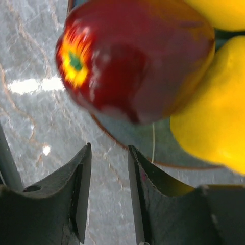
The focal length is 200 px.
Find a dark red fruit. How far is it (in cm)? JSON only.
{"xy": [133, 56], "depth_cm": 8.4}
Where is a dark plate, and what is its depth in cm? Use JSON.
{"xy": [139, 135], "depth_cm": 18.0}
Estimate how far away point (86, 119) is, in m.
0.193
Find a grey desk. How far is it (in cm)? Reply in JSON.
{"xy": [26, 101], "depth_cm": 18.7}
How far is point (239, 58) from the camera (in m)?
0.124
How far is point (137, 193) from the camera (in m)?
0.095
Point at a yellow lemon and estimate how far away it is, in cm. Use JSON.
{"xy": [225, 117], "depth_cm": 11.2}
